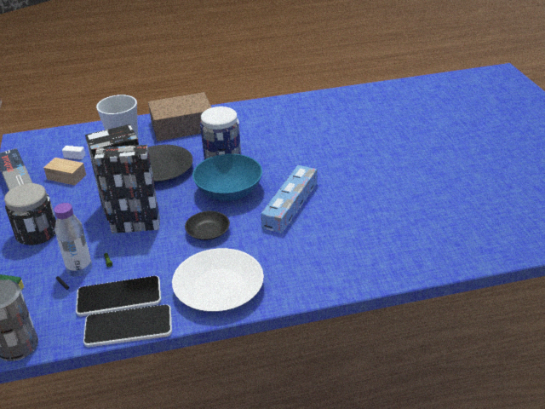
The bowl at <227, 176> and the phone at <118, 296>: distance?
About 0.40 m
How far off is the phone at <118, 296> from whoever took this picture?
About 1.17 m
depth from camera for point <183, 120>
About 1.58 m
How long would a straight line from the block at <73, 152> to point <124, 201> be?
About 0.33 m
